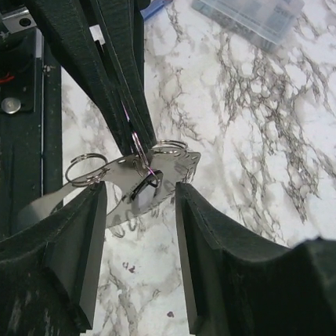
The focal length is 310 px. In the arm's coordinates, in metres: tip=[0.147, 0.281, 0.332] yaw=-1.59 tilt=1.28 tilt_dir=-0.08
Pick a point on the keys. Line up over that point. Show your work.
Keys: pixel (119, 174)
Spot straight below the gripper: (139, 191)
Offset right in the image ≈ -0.010 m
Offset up in the image ≈ 0.008 m
Image right, in the arm's axes = (cos(yaw), sin(yaw)) = (cos(-1.59), sin(-1.59)) = (-0.019, -1.000)
Image up, in the arm's axes = (-sin(yaw), cos(yaw)) = (1.000, -0.019)
Move = offset right · image right + offset up · image up = -0.010 · (-0.019, -1.000) + 0.008 · (1.000, -0.019) = (0.008, 0.010) m
New position = tip + move = (0.147, 0.281) + (0.008, 0.010) = (0.155, 0.291) m
Distance to move = √(0.008² + 0.010²) = 0.013 m
Lined up to begin with (within 0.02 m)? 0.013 < 0.02, so yes
